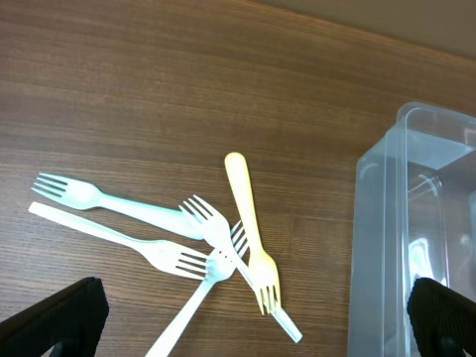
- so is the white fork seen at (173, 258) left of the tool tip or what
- yes
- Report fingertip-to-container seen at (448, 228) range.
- 35.1 cm
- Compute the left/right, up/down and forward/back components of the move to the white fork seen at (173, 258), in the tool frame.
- left: 7.9 cm / down: 12.1 cm / forward: 16.0 cm
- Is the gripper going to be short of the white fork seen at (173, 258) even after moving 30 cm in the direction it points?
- no
